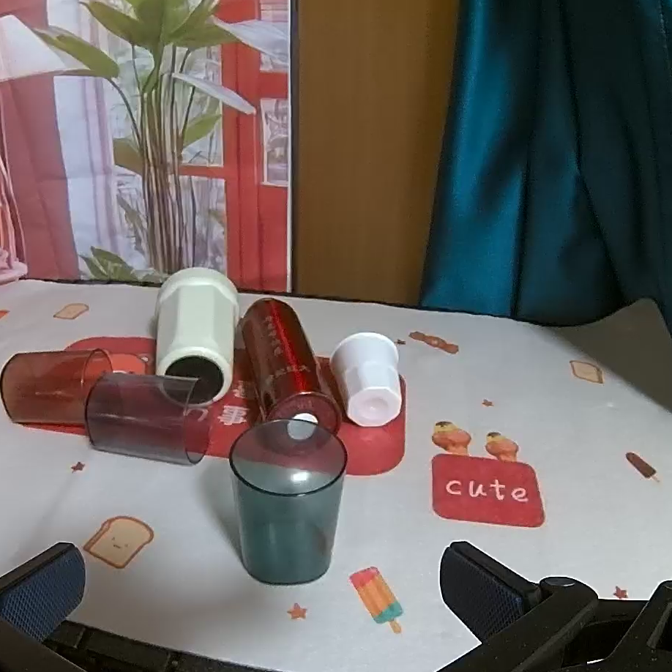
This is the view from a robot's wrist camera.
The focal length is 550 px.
Query: Would the purple cup located at x=148, y=419 go between two walls 0.1 metres apart?
Result: Yep
Query: How long does the purple cup located at x=148, y=419 measure from end to end? Answer in metres. Number only.
Result: 0.106
Query: the depth at the purple cup located at x=148, y=419? Answer in metres. Number only.
Result: 0.420
